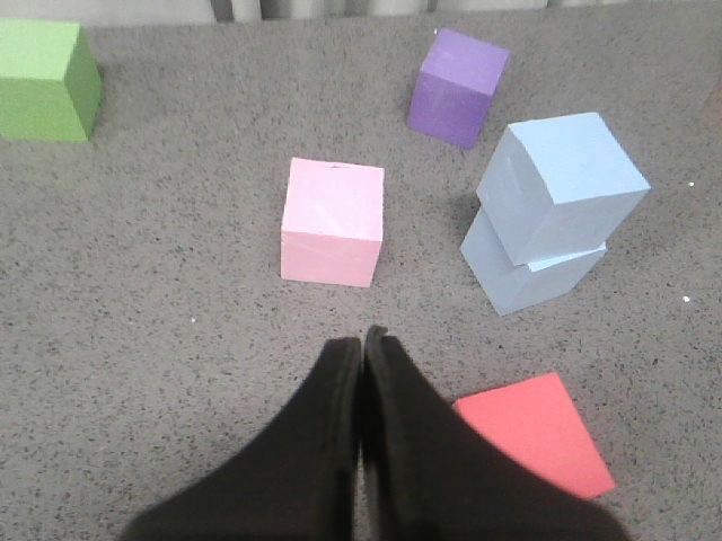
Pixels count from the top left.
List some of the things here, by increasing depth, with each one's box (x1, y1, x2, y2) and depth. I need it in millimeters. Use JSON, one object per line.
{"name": "pink block", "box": [455, 373, 615, 498], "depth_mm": 284}
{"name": "light blue block", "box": [477, 113, 650, 265], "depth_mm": 291}
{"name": "pink block", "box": [281, 158, 384, 287], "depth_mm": 338}
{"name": "light blue block", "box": [461, 209, 606, 316], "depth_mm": 362}
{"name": "green block", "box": [0, 18, 102, 141], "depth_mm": 377}
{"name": "purple block", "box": [408, 28, 510, 149], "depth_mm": 426}

